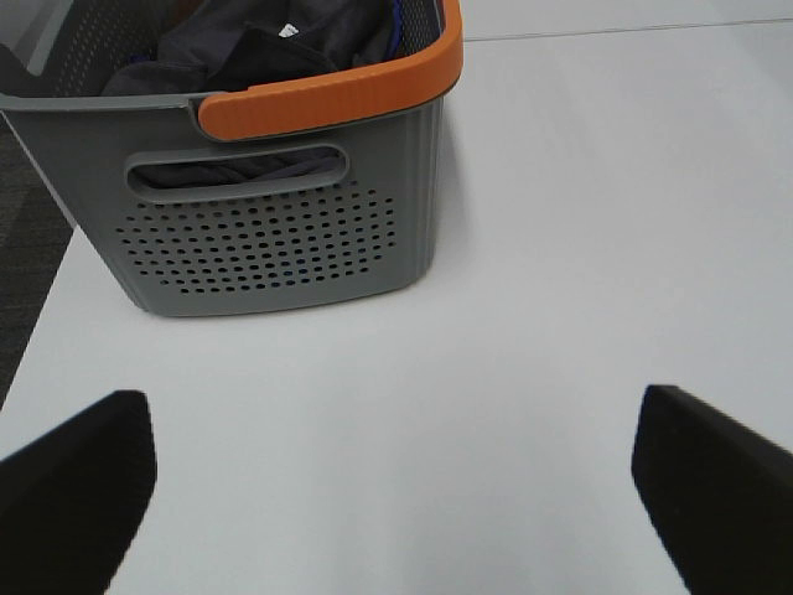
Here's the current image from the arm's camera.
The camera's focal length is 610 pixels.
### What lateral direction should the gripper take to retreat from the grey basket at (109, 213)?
Right.

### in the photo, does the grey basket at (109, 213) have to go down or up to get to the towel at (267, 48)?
Up.

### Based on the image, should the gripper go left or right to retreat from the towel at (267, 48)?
Right.

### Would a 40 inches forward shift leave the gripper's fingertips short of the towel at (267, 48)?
No.

